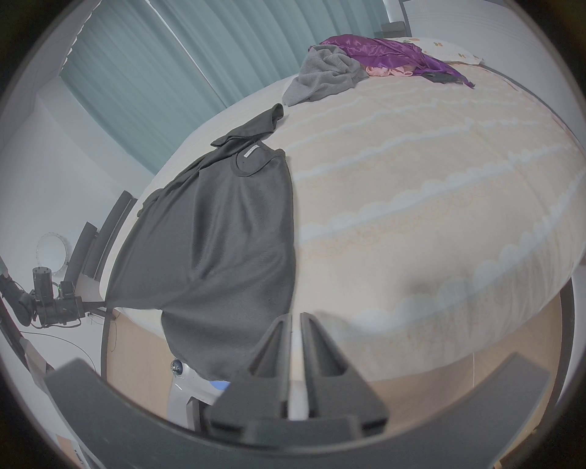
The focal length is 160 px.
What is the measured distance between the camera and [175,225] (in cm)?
24.2

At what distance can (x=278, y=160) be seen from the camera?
18.9 cm

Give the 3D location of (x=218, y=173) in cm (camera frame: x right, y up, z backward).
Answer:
(-13.4, 11.1, -25.9)

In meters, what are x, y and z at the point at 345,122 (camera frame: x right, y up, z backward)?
(0.078, 0.165, -0.196)

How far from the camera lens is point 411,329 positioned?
74 millimetres

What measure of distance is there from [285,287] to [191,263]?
0.393 feet

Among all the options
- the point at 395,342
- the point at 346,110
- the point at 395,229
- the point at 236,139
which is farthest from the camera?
the point at 236,139

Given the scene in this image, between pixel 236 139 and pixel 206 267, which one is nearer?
pixel 206 267

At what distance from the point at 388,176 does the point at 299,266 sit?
114 mm

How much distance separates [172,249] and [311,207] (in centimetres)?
21.6

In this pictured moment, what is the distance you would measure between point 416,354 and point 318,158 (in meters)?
0.204

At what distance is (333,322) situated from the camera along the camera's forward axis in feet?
0.309

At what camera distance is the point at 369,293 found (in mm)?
93

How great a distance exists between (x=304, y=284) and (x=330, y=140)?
0.594 feet

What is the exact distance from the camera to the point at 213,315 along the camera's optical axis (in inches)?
4.77

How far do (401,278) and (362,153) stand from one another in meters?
0.134

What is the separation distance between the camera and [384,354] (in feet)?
0.247

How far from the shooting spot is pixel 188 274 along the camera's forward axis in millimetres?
160

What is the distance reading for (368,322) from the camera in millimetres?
86

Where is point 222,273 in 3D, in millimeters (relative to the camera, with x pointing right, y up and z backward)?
(-67, -37, -141)

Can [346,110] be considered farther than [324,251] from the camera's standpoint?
Yes

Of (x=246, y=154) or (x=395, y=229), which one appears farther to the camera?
(x=246, y=154)

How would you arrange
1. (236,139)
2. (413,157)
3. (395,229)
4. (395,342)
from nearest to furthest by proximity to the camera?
(395,342) < (395,229) < (413,157) < (236,139)
